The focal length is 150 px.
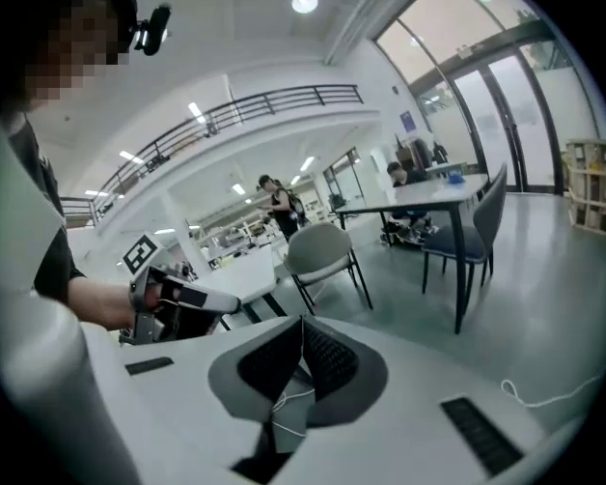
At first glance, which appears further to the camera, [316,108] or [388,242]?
[316,108]

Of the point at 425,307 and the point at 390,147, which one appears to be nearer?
the point at 425,307

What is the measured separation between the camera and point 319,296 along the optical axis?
4.728 feet

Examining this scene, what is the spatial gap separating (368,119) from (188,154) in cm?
407.1

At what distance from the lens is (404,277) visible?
3.673 feet

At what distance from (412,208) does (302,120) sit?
3113 mm

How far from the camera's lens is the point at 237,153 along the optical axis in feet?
7.931

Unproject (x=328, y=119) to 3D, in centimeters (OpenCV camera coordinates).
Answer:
(55.5, -272.3, 267.2)

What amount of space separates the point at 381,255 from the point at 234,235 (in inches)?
106.40

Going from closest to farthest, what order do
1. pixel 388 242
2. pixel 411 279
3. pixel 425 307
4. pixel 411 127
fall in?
pixel 425 307
pixel 411 279
pixel 388 242
pixel 411 127

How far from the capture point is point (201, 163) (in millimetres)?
2204

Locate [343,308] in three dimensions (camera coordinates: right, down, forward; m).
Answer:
(0.333, 0.552, 1.139)

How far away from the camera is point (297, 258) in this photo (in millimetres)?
823

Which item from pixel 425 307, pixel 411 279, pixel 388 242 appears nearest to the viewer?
pixel 425 307

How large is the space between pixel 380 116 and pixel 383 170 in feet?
4.778

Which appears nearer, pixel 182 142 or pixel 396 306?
pixel 396 306

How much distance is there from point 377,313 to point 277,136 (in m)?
3.177

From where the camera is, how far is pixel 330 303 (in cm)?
126.5

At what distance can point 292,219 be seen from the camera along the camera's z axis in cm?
191.7

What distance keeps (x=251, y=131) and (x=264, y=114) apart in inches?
27.86

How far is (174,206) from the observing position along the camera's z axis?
2.208 meters

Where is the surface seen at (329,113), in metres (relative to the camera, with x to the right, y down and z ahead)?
(0.569, -2.820, 2.586)

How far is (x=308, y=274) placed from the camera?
39.74 inches
